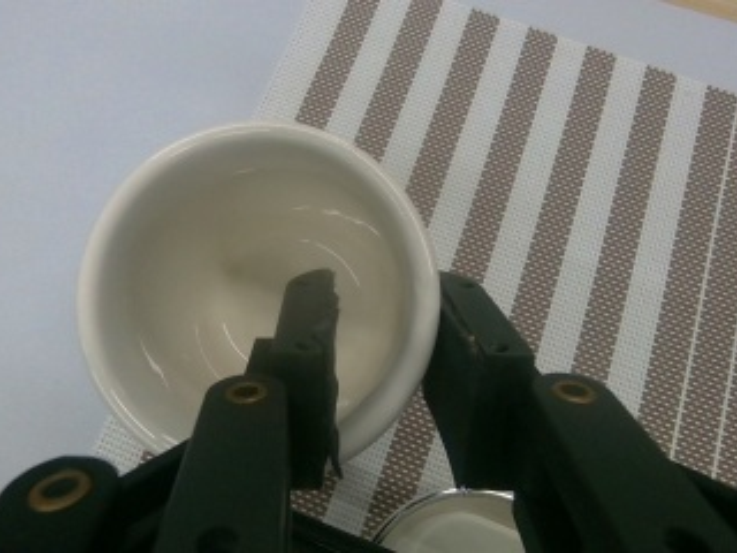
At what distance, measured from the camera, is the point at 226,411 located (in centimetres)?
6.4

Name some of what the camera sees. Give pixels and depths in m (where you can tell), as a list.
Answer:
- striped placemat (652,231): 0.175 m
- white cup (238,266)

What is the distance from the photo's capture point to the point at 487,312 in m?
0.09

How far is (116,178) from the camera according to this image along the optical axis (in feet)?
0.55

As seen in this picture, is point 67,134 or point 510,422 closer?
point 510,422

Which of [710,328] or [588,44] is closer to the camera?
[710,328]

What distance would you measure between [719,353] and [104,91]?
226mm

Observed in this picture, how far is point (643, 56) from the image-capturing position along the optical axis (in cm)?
19.4

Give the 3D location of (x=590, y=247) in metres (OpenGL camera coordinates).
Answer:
(0.074, 0.010, -0.172)

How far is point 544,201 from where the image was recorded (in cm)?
17.5

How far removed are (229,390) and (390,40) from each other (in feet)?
0.53

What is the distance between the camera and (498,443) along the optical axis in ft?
0.25

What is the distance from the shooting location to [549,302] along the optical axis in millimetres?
166

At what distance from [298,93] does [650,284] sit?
0.448ft

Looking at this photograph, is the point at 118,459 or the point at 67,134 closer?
the point at 118,459

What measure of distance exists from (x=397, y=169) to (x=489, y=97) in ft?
0.15

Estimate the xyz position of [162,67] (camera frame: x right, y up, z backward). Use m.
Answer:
(-0.076, 0.077, -0.179)

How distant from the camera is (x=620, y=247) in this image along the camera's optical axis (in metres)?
0.17
